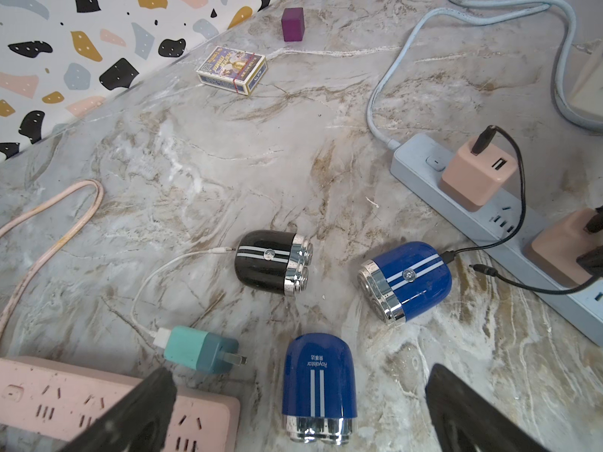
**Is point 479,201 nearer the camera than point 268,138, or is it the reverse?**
Point 479,201.

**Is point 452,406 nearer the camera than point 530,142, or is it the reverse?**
Point 452,406.

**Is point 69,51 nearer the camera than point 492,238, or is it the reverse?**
Point 492,238.

